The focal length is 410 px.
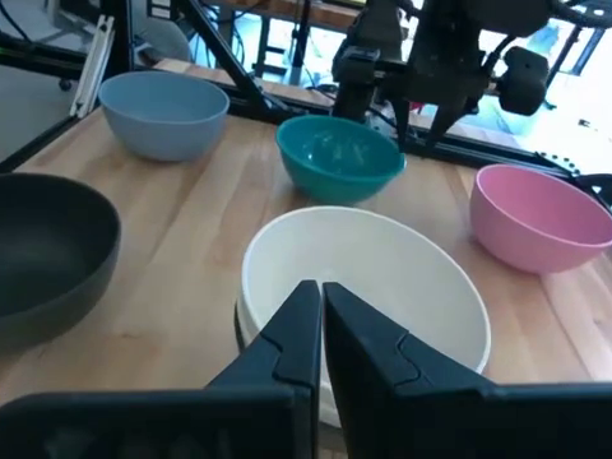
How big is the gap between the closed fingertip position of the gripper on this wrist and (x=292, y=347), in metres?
0.041

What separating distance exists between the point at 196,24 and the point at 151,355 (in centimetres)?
46.2

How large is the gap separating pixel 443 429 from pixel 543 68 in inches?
16.33

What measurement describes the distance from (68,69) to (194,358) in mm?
554

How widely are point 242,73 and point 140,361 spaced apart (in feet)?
1.467

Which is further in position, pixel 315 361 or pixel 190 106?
pixel 190 106

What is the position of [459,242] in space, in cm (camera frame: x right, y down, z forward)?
(17.9, 1.6, 49.2)

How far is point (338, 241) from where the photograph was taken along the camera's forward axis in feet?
0.993

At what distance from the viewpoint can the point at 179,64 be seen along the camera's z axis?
29.49 inches

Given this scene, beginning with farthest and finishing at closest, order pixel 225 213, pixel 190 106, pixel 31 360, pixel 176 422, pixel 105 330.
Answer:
pixel 190 106 → pixel 225 213 → pixel 105 330 → pixel 31 360 → pixel 176 422

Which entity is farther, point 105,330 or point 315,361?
point 105,330

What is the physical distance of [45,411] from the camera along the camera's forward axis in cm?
3.3

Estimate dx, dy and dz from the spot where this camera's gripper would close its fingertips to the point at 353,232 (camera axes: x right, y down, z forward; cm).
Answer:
(2.8, -1.6, 19.3)

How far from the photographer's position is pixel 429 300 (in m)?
0.281

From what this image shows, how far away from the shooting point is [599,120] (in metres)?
3.878

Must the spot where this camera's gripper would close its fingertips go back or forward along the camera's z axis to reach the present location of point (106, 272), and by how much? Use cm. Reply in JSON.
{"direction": "forward", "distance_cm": 16.2}

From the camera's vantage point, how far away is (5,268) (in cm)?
31.2

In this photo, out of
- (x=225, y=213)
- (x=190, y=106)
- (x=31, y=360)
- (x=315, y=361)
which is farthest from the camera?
(x=190, y=106)

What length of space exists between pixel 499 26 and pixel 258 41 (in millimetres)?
2965

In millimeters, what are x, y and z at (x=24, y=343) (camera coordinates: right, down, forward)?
(-171, 69, 244)

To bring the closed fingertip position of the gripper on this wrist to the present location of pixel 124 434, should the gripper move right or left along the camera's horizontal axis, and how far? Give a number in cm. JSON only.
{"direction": "left", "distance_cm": 2.2}

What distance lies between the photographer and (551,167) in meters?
0.682

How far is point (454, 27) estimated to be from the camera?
36.3 cm

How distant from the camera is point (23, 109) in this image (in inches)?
85.00

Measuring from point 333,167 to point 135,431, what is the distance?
518mm

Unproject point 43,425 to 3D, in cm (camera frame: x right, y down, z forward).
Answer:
(-2.2, 1.6, 3.4)
